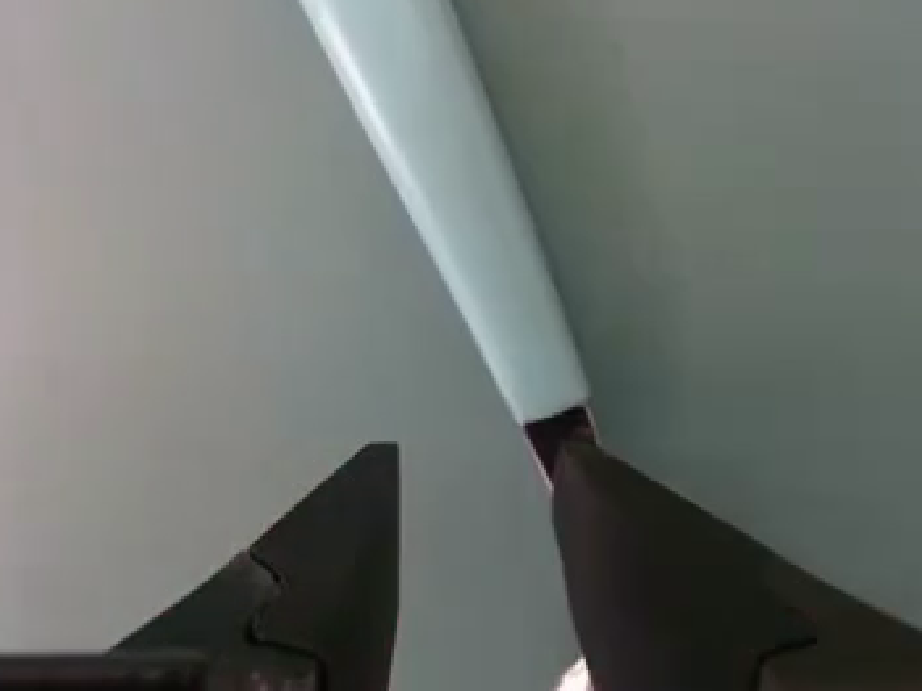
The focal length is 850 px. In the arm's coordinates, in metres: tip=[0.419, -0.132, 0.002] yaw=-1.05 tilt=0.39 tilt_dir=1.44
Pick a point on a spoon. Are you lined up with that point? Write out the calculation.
Spoon: pixel (411, 101)
Where the gripper would land: (485, 476)
Offset right in the image ≈ -0.008 m
Offset up in the image ≈ 0.047 m
Image right, in the arm's axes = (cos(yaw), sin(yaw)) = (cos(-1.05), sin(-1.05)) = (0.498, -0.867)
Image up, in the arm's axes = (-sin(yaw), cos(yaw)) = (0.867, 0.498)
Move = offset right × image right + offset up × image up = -0.008 × (0.498, -0.867) + 0.047 × (0.867, 0.498) = (0.037, 0.030) m
Target = tip + move = (0.419, -0.132) + (0.037, 0.030) = (0.456, -0.102) m
Length of the move = √(0.037² + 0.030²) = 0.048 m
Lined up (within 0.02 m)? 0.048 ≥ 0.02, so no
